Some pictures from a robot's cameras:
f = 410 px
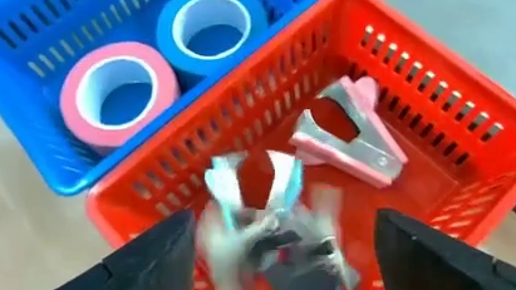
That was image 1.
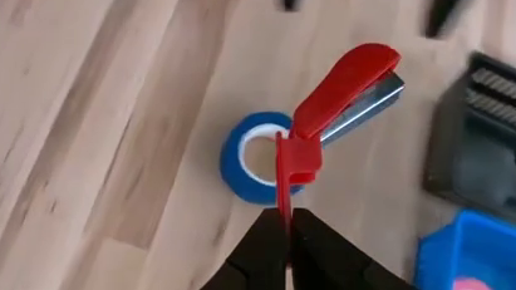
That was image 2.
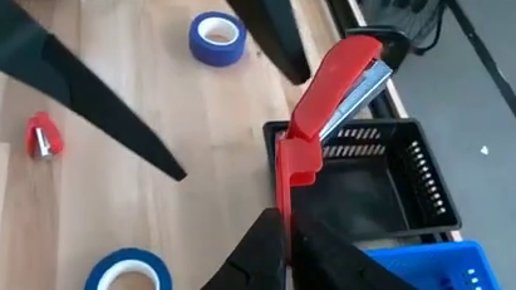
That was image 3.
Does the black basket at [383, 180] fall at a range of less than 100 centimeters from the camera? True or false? True.
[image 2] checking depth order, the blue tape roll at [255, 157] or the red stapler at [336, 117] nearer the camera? It looks like the red stapler is nearer.
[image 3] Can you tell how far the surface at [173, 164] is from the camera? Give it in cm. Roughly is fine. The surface at [173, 164] sits about 12 centimeters away.
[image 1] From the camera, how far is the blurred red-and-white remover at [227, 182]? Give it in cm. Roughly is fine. I'd estimate 19 centimeters.
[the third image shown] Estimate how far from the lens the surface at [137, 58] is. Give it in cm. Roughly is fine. I'd estimate 44 centimeters.
